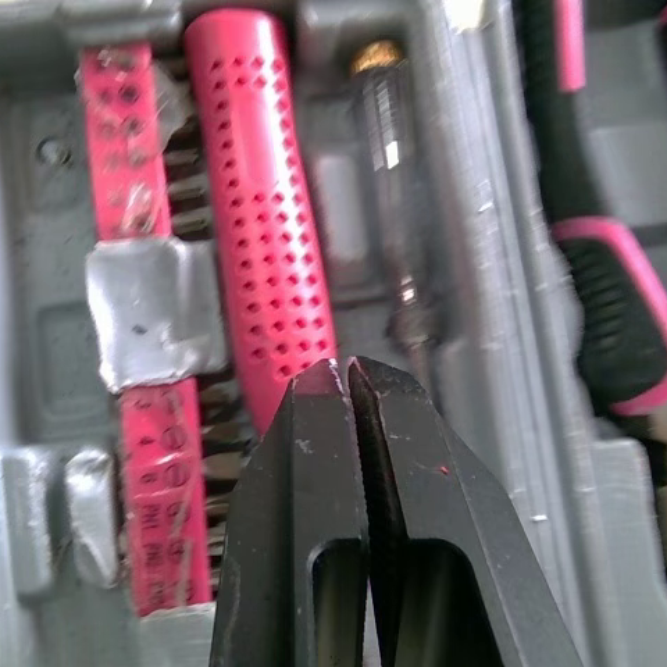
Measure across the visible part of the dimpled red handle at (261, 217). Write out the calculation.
Real size ≈ 2.1 cm
Opposite edges: (216, 225), (309, 210)
Size in pixels = √((309 - 216)² + (225 - 210)²) = 94 px
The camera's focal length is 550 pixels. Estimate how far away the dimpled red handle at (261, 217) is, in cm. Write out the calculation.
Depth = focal length × real size / size in pixels = 550 × 2.1 / 94 = 12.3 cm
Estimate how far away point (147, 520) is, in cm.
11.3
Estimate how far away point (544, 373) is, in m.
0.117
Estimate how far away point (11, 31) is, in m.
0.118
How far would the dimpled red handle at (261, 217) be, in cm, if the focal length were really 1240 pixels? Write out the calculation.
Depth = focal length × real size / size in pixels = 1240 × 2.1 / 94 = 27.7 cm
